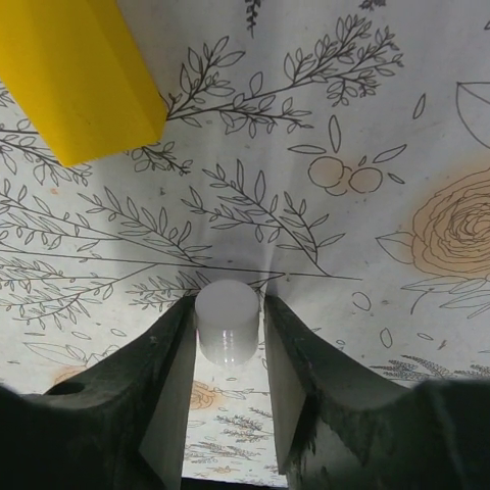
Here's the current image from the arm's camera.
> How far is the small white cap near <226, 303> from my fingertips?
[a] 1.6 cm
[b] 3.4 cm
[a]
